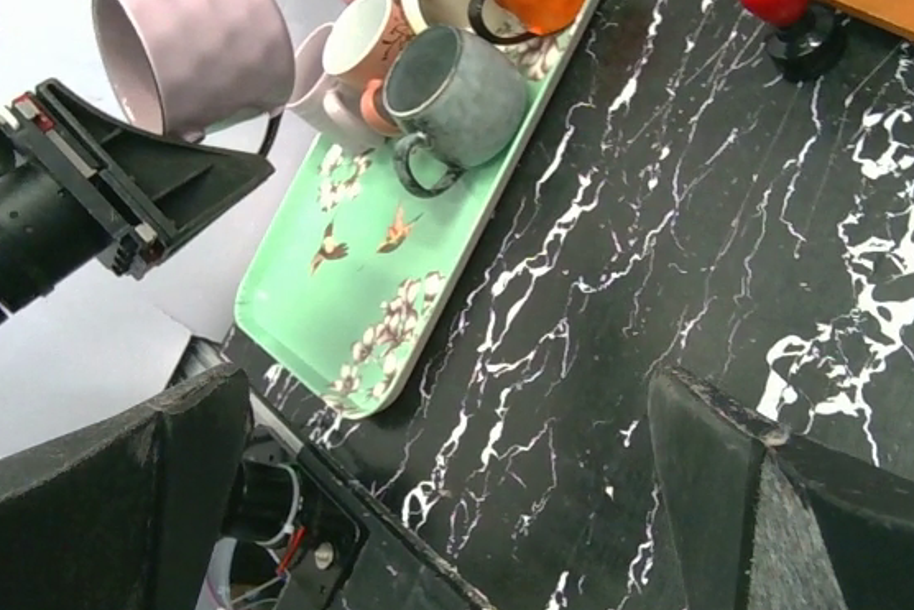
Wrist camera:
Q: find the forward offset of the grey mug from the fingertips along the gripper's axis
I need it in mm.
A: 350 mm.
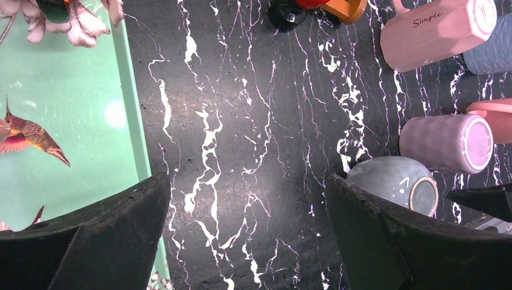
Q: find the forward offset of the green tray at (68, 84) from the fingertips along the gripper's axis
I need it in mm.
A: 103 mm.
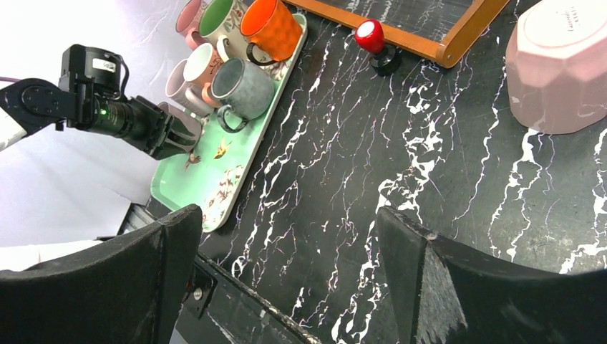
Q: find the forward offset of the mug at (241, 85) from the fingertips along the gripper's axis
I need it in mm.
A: 353 mm.
